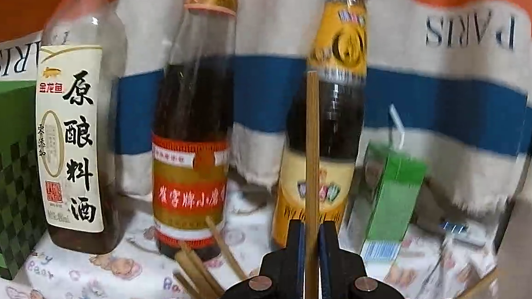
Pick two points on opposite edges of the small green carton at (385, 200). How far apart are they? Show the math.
Physical size ~ 8.7 cm
Endpoints: (376, 241), (398, 150)
Apparent size = sqrt((398 - 376)**2 + (241 - 150)**2) = 94 px
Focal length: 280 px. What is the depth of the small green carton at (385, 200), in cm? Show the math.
Distance from the camera = focal length * physical size / apparent size = 280 * 8.7 / 94 = 25.9 cm
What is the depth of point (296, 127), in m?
0.218
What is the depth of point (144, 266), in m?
0.184
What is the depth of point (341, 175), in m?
0.219
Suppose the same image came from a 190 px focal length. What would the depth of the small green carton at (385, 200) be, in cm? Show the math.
Distance from the camera = focal length * physical size / apparent size = 190 * 8.7 / 94 = 17.6 cm
